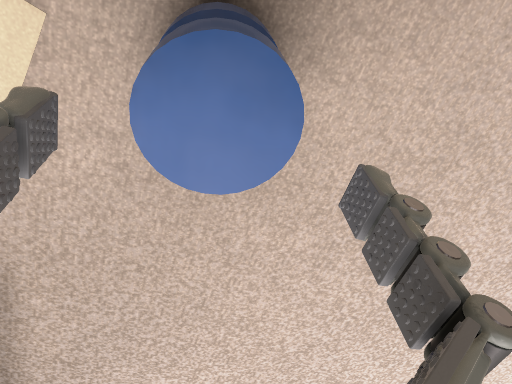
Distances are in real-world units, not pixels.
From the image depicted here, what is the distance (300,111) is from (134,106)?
0.215 ft

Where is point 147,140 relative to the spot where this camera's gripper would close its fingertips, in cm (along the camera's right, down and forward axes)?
(-2.8, -0.7, 0.4)

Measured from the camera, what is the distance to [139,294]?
12.42 inches

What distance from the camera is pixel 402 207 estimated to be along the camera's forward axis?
0.131m

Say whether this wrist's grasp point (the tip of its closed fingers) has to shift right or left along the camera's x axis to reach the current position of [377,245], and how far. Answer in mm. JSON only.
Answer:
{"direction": "right", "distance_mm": 59}

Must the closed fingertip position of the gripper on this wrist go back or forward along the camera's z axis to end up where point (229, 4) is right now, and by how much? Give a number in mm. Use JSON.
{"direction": "forward", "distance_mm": 49}

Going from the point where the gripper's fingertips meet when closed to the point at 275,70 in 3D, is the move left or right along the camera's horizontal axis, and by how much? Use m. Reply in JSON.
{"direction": "right", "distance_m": 0.023}

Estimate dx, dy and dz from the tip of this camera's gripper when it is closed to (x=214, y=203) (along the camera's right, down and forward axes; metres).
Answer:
(-0.014, 0.023, 0.123)

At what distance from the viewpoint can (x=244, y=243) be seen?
294 millimetres

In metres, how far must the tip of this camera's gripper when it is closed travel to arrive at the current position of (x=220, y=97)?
0.023

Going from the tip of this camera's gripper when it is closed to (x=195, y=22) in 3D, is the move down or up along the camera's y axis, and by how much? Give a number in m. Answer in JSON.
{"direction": "up", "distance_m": 0.053}

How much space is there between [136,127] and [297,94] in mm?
65

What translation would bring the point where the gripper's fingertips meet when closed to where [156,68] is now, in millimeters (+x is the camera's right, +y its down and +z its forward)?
(-21, -31, -11)

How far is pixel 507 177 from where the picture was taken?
0.916 ft

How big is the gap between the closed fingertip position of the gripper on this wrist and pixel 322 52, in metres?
0.112

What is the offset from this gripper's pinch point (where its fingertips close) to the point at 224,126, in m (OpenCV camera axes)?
(0.003, -0.012, 0.003)

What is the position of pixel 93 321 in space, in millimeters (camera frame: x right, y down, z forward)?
(-144, 115, 329)

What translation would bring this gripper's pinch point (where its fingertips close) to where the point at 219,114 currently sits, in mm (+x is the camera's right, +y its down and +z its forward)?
(1, -16, 0)

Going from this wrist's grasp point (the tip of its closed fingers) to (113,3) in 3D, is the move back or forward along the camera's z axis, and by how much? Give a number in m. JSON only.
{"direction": "forward", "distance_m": 0.048}

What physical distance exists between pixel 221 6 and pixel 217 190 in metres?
0.094
